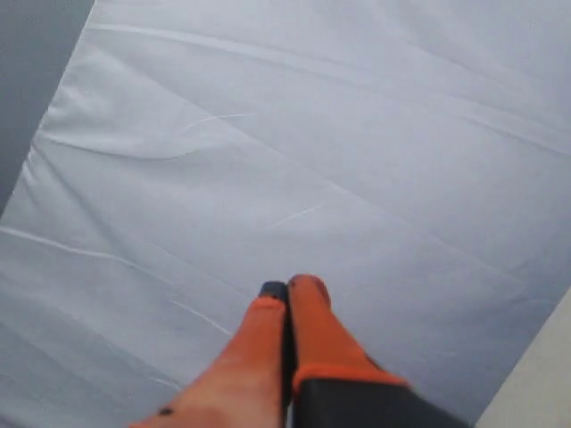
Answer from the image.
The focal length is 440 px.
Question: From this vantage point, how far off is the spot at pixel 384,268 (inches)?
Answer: 27.3

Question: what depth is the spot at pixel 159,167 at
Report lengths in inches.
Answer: 29.6

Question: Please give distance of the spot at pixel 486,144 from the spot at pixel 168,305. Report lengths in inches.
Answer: 22.8

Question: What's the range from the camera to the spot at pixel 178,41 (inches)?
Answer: 28.5

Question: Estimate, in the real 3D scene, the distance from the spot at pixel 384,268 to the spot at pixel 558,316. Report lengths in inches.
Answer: 9.3

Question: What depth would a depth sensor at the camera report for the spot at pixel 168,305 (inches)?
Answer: 30.6

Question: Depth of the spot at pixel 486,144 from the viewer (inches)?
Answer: 25.0

